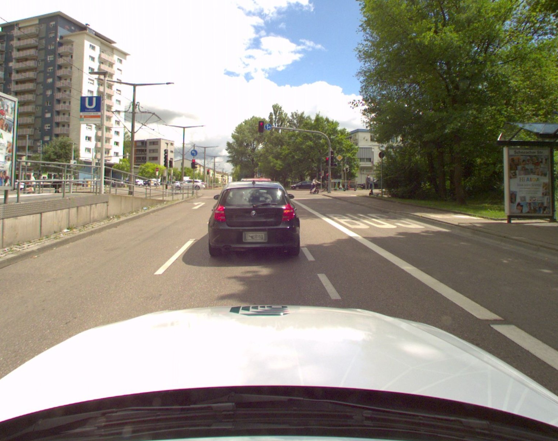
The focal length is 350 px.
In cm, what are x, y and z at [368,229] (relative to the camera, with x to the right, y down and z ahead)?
(245, 20, 1015)

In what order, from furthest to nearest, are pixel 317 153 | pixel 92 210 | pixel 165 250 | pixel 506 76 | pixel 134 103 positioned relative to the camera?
pixel 317 153
pixel 134 103
pixel 506 76
pixel 92 210
pixel 165 250

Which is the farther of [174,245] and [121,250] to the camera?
[174,245]

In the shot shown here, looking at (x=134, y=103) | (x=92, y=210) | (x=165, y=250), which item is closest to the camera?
(x=165, y=250)

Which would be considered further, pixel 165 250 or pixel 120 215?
pixel 120 215

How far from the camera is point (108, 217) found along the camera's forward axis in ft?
37.3

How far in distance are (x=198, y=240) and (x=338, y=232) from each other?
11.8 feet

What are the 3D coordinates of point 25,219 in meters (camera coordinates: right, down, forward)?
(-5.38, -0.02, 7.15)

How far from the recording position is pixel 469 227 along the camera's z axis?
380 inches

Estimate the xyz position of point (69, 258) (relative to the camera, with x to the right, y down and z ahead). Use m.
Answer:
(-3.97, 0.69, 6.52)

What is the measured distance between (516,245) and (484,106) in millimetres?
8888

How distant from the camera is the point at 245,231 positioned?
6173 millimetres

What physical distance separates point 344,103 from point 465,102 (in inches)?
217

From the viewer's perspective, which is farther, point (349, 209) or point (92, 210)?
point (349, 209)

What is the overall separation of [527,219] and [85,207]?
43.8 ft

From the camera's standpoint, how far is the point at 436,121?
15123 millimetres

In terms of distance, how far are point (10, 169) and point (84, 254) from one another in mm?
2352

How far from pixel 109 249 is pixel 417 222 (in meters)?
9.08

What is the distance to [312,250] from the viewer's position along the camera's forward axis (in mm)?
7231

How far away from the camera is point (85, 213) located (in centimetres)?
975

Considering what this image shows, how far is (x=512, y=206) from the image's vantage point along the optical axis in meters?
10.9

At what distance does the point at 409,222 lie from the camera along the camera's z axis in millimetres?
11719

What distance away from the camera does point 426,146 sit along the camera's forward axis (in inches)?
828
